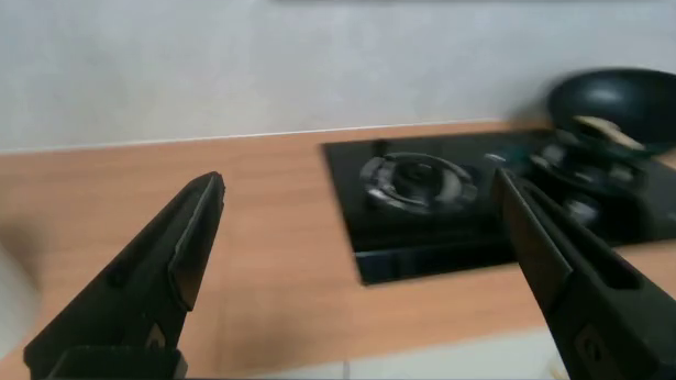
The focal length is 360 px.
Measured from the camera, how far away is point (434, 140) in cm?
83.7

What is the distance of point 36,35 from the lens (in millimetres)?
689

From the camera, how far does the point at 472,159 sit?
2.494 ft

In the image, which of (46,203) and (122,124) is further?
(122,124)

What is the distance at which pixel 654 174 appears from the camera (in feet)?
2.143

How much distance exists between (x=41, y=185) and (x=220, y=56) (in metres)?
0.421

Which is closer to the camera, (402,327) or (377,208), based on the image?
(402,327)

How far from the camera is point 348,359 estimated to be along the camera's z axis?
430 mm

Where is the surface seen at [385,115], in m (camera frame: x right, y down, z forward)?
(0.116, -0.185, 0.890)

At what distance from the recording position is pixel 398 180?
0.703 m

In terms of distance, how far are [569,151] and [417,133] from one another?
0.332 meters

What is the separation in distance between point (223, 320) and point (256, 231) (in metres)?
0.167

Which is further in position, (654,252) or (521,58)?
(521,58)

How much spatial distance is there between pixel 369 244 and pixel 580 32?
683 millimetres

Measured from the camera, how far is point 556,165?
0.641 meters

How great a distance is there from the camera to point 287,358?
1.403 ft

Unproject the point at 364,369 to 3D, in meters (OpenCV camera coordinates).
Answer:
(0.031, 0.212, 0.424)
